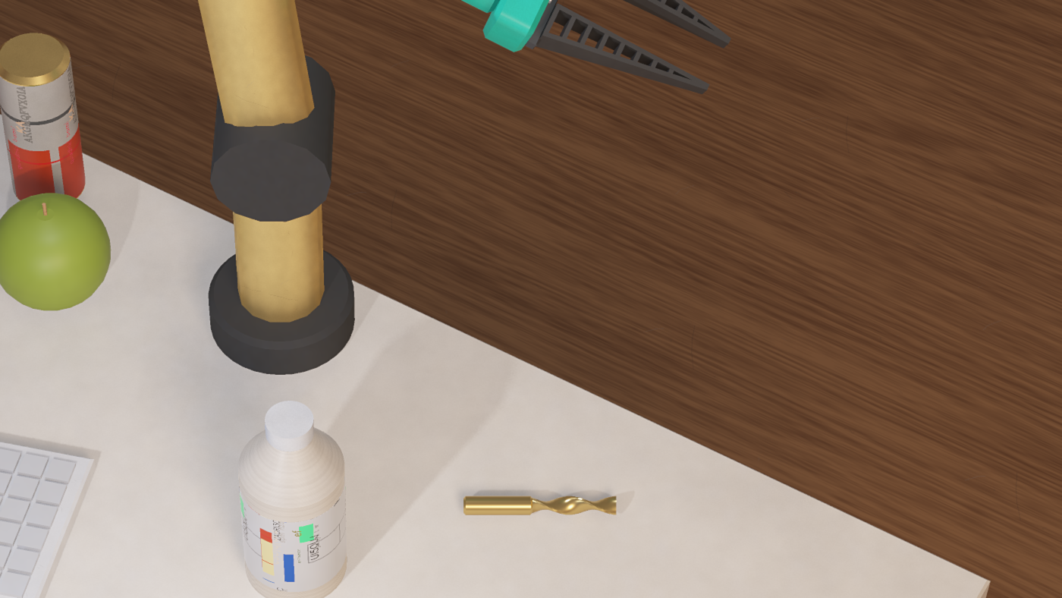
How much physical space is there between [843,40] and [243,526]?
176.5cm

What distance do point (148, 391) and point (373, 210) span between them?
126.4cm

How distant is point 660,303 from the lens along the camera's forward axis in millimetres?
3071

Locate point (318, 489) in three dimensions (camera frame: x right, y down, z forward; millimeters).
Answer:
(-132, 119, 1709)

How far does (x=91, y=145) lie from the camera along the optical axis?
3200 mm

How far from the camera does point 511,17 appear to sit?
171.3cm

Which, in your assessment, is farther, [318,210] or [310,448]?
[318,210]

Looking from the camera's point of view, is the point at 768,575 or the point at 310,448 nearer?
the point at 310,448

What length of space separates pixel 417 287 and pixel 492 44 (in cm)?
40.6

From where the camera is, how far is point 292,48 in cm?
172.3

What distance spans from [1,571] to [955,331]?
5.005 feet

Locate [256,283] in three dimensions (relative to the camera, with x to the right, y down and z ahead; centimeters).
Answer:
(-18.8, -1.1, 187.3)

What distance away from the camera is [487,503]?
1.830 meters

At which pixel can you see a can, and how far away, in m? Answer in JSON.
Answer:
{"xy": [40, 117], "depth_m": 1.932}

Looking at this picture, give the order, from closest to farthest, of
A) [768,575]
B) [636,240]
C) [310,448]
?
[310,448], [768,575], [636,240]

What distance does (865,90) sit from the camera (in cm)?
330.8

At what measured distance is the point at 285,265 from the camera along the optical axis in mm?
1855

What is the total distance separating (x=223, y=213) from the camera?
10.290 feet
